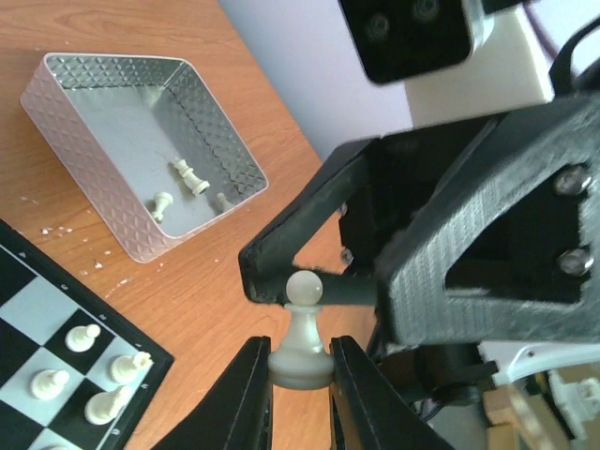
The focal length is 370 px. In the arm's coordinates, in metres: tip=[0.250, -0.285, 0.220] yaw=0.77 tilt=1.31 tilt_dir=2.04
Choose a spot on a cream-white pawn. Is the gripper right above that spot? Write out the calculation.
Cream-white pawn: at (302, 323)
Where the gripper would land: (302, 360)
Error right in the image ≈ -0.016 m
Error up in the image ≈ 0.000 m
Image right, in the arm's axes = (cos(yaw), sin(yaw)) = (cos(0.77), sin(0.77)) = (0.718, 0.696)
Image up, in the arm's axes = (-sin(yaw), cos(yaw)) = (-0.696, 0.718)
Move = error right × image right + error up × image up = -0.016 × (0.718, 0.696) + 0.000 × (-0.696, 0.718) = (-0.011, -0.011) m
Goal = tip + move = (0.250, -0.285) + (-0.011, -0.011) = (0.239, -0.296) m
Distance to move = √((-0.011)² + (-0.011)²) = 0.016 m
Lined up (within 0.02 m)? 0.016 < 0.02, so yes
